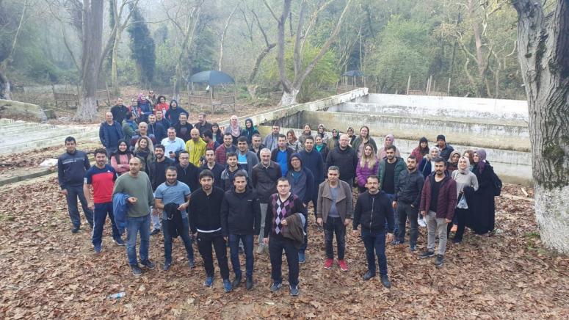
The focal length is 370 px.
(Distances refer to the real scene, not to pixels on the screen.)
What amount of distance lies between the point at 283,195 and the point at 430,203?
234cm

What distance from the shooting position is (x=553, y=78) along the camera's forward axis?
226 inches

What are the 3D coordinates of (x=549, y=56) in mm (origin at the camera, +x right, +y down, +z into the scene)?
(4101, -1596, 5719)

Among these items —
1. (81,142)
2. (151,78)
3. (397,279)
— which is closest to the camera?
(397,279)

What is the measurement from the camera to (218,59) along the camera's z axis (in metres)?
31.3

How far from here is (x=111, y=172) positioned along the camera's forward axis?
5.66m

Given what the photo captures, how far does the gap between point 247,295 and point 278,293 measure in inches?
16.3

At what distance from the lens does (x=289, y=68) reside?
21859 mm

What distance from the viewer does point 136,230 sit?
16.9ft

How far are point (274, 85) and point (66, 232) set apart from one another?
20.1m

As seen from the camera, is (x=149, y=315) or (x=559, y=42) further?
(x=559, y=42)

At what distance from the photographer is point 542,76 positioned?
19.3ft

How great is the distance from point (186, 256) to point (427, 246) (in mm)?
3800

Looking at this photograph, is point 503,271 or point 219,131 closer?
point 503,271

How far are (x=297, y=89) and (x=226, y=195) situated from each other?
1574 cm

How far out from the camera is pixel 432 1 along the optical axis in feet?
107

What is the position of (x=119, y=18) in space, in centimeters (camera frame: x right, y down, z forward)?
(-939, -803, 2100)

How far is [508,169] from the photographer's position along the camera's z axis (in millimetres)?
10469

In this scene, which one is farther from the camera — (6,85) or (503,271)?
(6,85)

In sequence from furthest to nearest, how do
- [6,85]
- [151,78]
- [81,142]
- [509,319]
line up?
[151,78]
[6,85]
[81,142]
[509,319]

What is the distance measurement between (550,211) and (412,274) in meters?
2.61

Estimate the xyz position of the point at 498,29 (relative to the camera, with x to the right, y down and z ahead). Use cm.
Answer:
(1477, -898, 2547)

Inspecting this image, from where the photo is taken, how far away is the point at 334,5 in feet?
111
